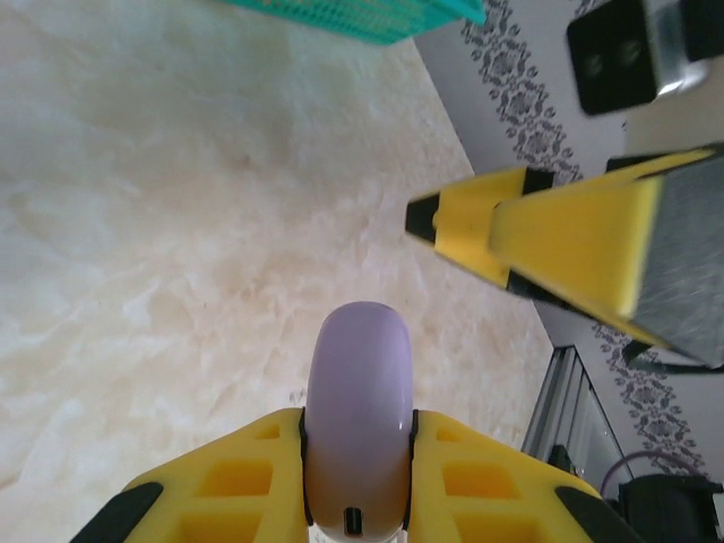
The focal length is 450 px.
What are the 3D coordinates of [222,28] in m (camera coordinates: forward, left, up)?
(0.311, 0.093, 0.174)

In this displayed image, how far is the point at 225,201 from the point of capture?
0.885 feet

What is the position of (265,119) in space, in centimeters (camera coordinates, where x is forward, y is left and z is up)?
(31.7, 6.4, 11.1)

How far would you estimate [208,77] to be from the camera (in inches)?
11.35

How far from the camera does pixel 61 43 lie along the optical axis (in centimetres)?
22.1

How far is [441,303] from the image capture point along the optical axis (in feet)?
1.405

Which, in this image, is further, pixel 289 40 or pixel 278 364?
pixel 289 40

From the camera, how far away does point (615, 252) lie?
110 mm

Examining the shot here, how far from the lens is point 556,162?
0.617 meters

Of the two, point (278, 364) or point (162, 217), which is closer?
point (162, 217)

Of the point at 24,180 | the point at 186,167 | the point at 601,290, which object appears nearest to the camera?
the point at 601,290

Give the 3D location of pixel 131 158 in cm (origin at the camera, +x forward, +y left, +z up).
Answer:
(23.1, 11.6, 6.1)

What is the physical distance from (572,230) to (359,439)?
0.260ft

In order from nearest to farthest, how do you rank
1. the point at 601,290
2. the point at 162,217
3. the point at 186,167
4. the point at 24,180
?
the point at 601,290 → the point at 24,180 → the point at 162,217 → the point at 186,167

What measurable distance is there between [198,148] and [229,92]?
0.059 metres

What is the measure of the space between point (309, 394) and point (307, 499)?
0.018 meters

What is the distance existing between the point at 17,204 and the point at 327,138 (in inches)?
9.16

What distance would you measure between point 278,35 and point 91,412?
310 mm

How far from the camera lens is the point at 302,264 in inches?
11.96

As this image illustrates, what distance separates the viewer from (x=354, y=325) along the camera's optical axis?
86 mm

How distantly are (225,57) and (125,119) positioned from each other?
103 mm

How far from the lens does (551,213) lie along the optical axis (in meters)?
0.118
